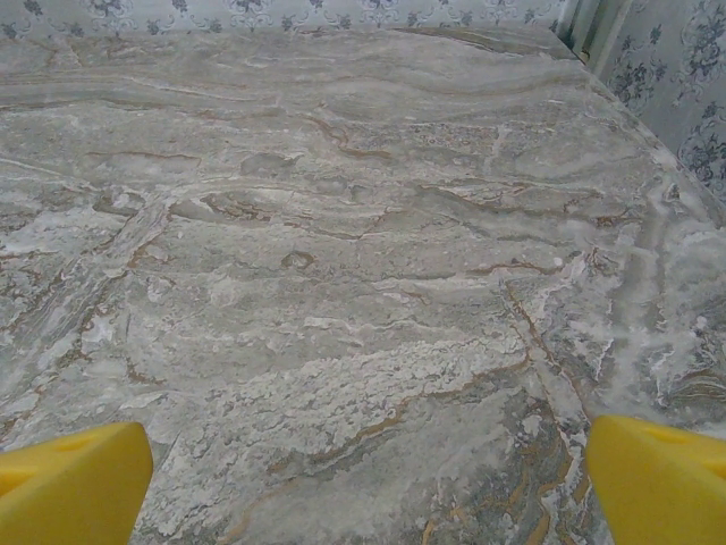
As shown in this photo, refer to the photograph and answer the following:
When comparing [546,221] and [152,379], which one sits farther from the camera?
[546,221]

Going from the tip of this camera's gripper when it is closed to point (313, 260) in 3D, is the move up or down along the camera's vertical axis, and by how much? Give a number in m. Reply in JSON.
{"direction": "up", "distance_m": 0.041}

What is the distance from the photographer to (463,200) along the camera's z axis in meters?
0.240

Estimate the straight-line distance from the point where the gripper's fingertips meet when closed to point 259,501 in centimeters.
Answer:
7.1

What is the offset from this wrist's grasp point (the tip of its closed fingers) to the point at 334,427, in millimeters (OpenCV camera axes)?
(-12, 20, 65)

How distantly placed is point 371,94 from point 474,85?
0.257 feet

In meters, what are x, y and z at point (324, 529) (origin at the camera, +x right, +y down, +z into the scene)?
(-0.012, 0.080, 0.137)

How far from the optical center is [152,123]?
0.281 m

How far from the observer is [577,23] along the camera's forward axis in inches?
16.42

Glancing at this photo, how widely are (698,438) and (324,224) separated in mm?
176

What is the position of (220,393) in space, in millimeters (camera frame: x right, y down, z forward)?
(-54, 45, 165)

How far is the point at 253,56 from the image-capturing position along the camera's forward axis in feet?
1.136

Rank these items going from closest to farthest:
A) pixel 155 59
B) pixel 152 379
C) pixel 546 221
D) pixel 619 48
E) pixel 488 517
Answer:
pixel 488 517
pixel 152 379
pixel 546 221
pixel 155 59
pixel 619 48

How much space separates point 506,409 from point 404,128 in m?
0.188

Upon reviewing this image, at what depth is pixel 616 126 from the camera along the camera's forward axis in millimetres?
293

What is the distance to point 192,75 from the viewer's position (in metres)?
0.323

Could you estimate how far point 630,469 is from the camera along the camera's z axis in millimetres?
80

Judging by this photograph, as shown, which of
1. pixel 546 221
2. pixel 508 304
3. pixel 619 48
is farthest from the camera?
pixel 619 48

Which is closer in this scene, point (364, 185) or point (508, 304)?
point (508, 304)

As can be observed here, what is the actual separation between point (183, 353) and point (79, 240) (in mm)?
91

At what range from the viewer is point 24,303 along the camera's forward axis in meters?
0.189

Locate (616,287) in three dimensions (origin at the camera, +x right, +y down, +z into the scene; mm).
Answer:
(116, 7, 203)

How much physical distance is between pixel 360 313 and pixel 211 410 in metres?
0.069

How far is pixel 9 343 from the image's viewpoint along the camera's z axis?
176mm

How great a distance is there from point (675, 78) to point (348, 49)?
0.262 metres

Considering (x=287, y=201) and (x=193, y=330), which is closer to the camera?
(x=193, y=330)

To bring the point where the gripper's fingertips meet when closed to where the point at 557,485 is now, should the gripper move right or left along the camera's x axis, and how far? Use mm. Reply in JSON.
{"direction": "right", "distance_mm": 64}
